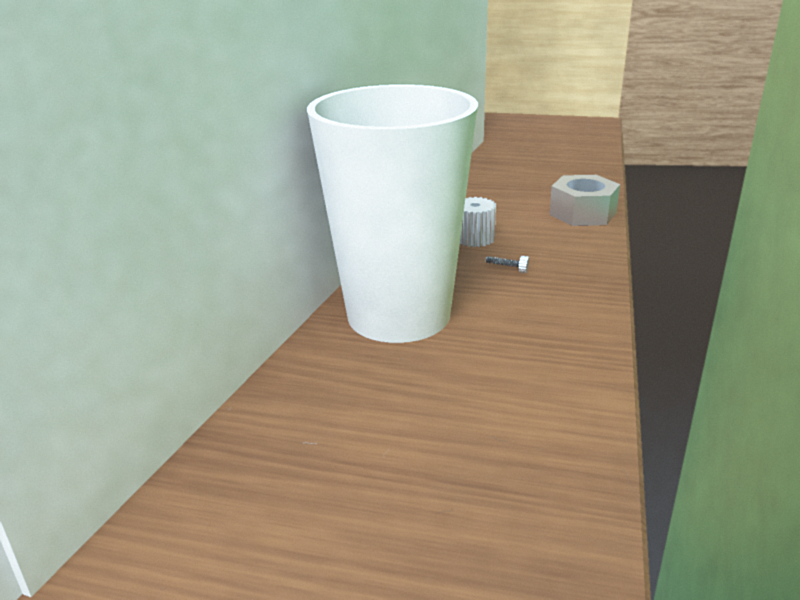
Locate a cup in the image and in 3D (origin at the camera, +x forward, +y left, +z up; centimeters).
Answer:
(395, 201), at (30.9, 0.2, 4.2)

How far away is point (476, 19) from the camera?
555 mm

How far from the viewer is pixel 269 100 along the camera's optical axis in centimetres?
30.9

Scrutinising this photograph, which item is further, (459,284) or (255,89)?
(459,284)

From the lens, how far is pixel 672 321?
2015 mm

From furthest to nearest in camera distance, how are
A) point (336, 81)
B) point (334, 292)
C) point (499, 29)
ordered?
point (499, 29)
point (334, 292)
point (336, 81)

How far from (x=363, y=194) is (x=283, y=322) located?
0.081 meters

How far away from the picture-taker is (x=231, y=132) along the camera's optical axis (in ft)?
0.943

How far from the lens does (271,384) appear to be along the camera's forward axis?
326mm

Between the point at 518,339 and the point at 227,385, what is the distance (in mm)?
138

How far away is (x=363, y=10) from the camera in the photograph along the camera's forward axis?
0.377 metres

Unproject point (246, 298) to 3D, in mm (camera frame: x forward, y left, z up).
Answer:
(318, 67, 1)

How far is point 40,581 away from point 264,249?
0.155 metres

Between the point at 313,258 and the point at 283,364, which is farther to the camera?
the point at 313,258

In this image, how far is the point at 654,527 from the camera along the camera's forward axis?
4.503 feet

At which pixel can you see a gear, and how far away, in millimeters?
[478, 222], 438 millimeters

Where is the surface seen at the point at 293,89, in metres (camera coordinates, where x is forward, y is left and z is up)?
(0.325, 0.047, 0.094)

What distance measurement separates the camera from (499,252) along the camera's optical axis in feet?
1.435

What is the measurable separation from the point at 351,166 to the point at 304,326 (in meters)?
0.098
